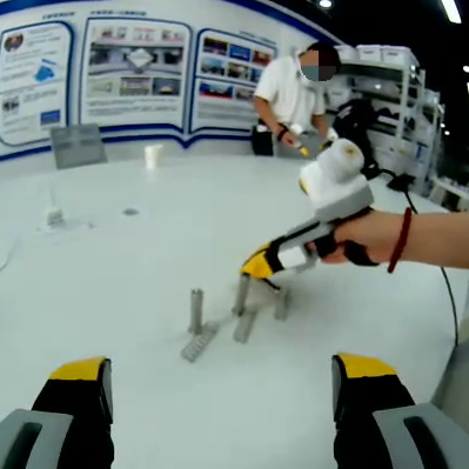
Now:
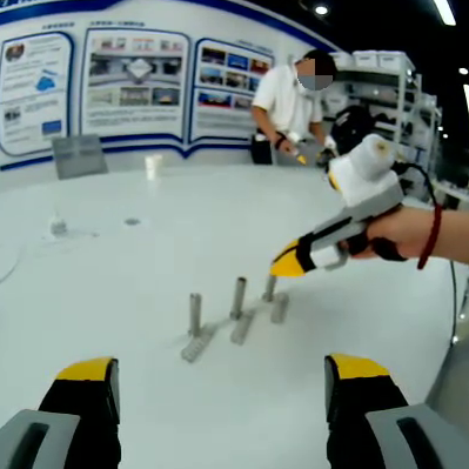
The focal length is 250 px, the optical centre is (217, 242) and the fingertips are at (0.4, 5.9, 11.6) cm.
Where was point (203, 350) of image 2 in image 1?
[204, 349]
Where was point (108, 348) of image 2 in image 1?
[104, 347]
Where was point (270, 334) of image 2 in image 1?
[273, 332]
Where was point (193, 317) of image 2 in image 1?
[194, 314]
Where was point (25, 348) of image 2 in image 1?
[19, 345]
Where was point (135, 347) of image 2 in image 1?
[132, 345]
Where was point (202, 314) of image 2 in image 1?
[204, 311]
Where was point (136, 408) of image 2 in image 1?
[134, 406]
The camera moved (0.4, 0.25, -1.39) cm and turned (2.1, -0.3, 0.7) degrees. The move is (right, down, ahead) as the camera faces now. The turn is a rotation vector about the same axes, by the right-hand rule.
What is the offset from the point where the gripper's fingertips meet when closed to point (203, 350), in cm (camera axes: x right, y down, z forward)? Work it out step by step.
In image 1: (204, 349)
Lens distortion: too large to triangulate
Depth by eye: about 25.6 cm
Right of the camera: about -1.5 cm
Down from the camera: about 12.0 cm
From the fingertips = (right, down, depth) - fingertips = (-1.5, 12.0, 25.6) - (0.4, 5.9, 11.6) = (-1.9, 6.1, 14.0) cm
Between the fingers? no
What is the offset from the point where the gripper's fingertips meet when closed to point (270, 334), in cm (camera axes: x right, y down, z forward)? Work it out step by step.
In image 1: (273, 332)
Lens distortion: small
Corrected for the turn = (273, 332) rotated by (-2.1, 0.3, -0.7) degrees = (276, 342)
Disparity in y = 342 - 334 = 8 px, too small to triangulate
Depth by eye: about 28.3 cm
Right of the camera: about 6.5 cm
Down from the camera: about 11.2 cm
From the fingertips = (right, down, depth) - fingertips = (6.5, 11.2, 28.3) - (0.4, 5.9, 11.6) = (6.1, 5.3, 16.7) cm
Between the fingers? no
